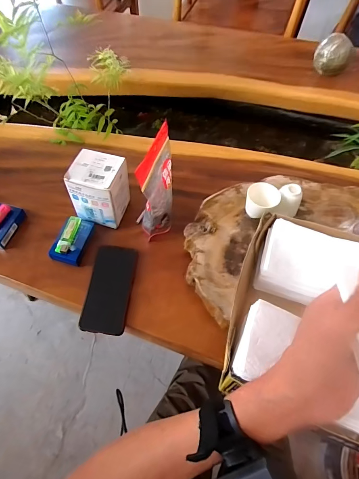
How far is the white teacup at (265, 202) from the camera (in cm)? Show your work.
Opposite edges: (259, 182), (259, 219)
Actual span ≈ 6.5 cm
Span in the image = 219 - 182 = 37 px
Focal length ≈ 290 px
Depth = focal length · actual span / span in the image = 290 · 6.5 / 37 = 50.9 cm
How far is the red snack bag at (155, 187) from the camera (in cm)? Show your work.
Opposite edges: (163, 121), (167, 231)
Actual span ≈ 19.2 cm
Span in the image = √((167 - 163)² + (231 - 121)²) = 110 px
Depth = focal length · actual span / span in the image = 290 · 19.2 / 110 = 50.6 cm
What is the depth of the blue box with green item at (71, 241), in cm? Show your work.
Opposite edges: (80, 218), (62, 263)
Actual span ≈ 9.0 cm
Span in the image = √((80 - 62)² + (263 - 218)²) = 48 px
Depth = focal length · actual span / span in the image = 290 · 9.0 / 48 = 54.4 cm
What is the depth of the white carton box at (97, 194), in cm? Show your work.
Opposite edges: (97, 151), (97, 224)
Actual span ≈ 13.8 cm
Span in the image = 224 - 151 = 73 px
Depth = focal length · actual span / span in the image = 290 · 13.8 / 73 = 54.8 cm
